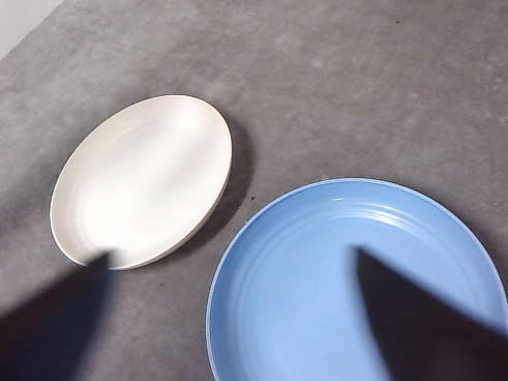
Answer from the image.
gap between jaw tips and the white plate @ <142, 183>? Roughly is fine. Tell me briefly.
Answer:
My estimate: 36 cm.
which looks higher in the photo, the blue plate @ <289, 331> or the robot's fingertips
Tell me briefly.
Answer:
In the photo, the robot's fingertips appear higher than the blue plate @ <289, 331>.
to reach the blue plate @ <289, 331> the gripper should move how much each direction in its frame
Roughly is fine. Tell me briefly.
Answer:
Travel 4 cm right, 17 cm down and 16 cm forward.
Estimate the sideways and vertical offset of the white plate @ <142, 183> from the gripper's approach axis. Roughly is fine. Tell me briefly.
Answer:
It's 9 cm left and 13 cm down.
